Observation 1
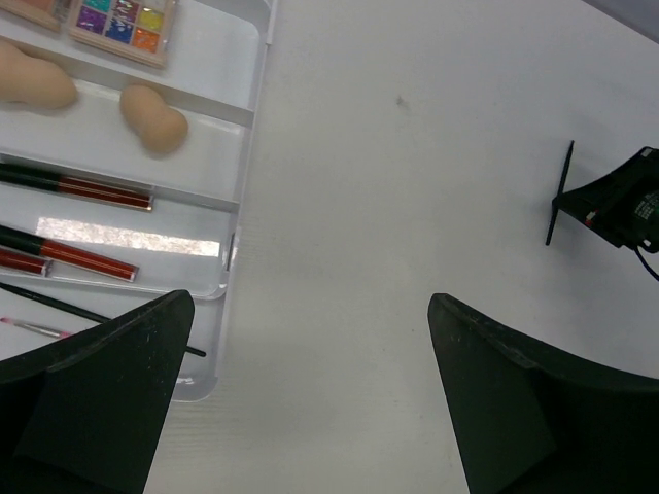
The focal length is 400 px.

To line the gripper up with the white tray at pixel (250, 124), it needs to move 6.2 cm to the left.
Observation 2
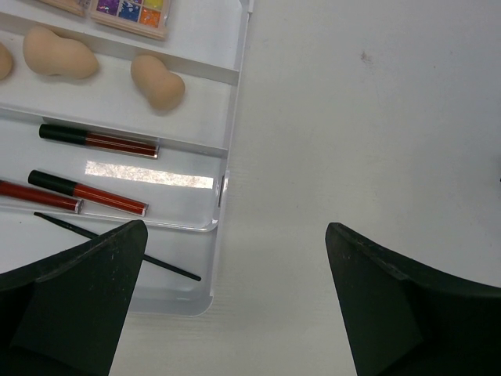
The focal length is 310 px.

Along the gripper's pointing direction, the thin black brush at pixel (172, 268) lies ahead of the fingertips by 5.0 cm.
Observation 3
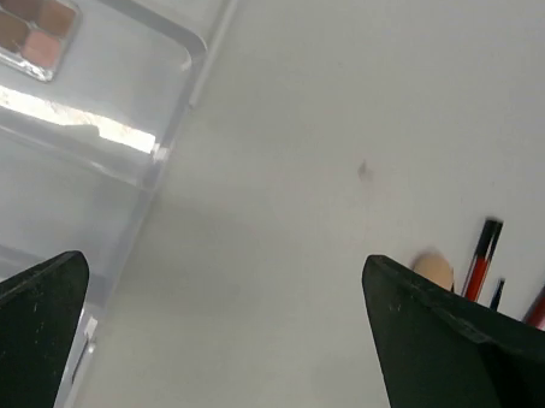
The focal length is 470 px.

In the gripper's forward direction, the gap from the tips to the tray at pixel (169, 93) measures 18.2 cm.
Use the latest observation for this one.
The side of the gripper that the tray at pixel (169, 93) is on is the left.
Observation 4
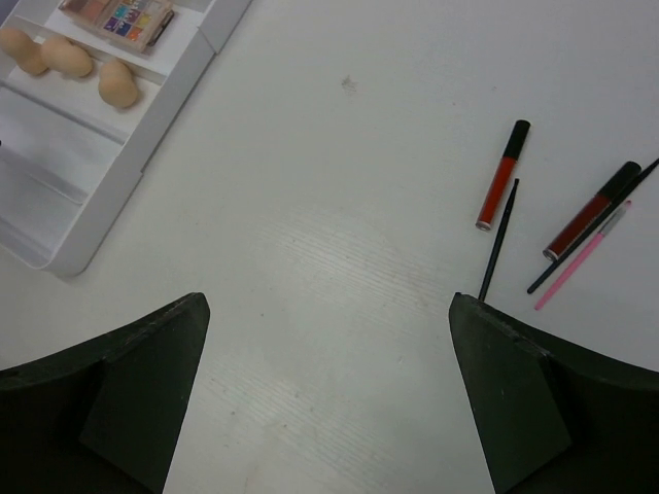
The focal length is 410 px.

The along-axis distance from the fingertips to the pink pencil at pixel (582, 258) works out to 12.3 cm.
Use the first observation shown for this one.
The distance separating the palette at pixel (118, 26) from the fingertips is 29.5 cm.
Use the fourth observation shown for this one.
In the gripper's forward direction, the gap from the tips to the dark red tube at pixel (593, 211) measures 15.2 cm.
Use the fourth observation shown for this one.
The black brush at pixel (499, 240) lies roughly 24.1 cm from the fingertips.
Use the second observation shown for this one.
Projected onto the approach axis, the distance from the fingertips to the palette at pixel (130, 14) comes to 23.0 cm.
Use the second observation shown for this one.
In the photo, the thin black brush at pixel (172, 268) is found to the left of the gripper.
